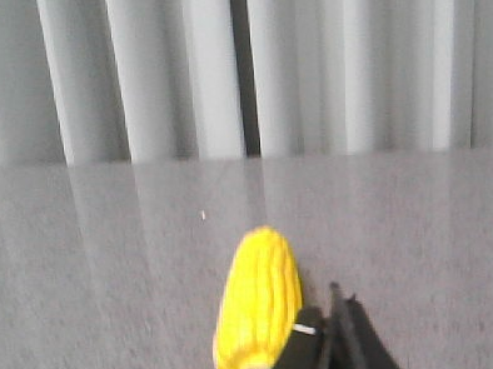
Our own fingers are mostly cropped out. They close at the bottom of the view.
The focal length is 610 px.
From the hand's current position, the corn is to the left.
The distance from the camera to the corn is 356 mm.
